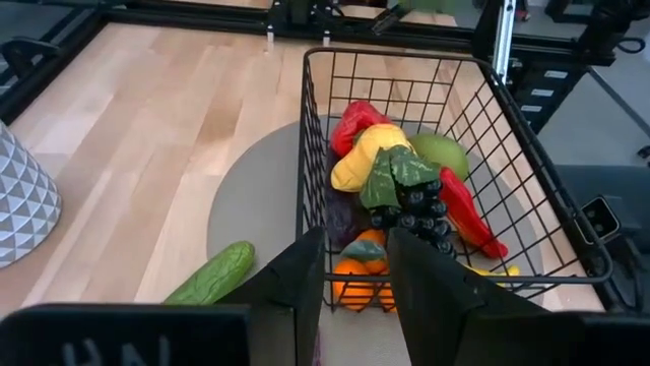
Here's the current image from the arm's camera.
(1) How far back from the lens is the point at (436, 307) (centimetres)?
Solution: 7.1 centimeters
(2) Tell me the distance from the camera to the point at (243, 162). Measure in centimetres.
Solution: 44.2 centimeters
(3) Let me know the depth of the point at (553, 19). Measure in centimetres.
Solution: 256.9 centimeters
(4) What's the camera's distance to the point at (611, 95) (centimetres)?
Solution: 190.0 centimeters
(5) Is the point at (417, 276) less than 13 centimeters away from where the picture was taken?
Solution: yes
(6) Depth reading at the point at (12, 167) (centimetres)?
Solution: 29.5 centimeters
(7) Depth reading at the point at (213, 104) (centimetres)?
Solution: 51.2 centimeters
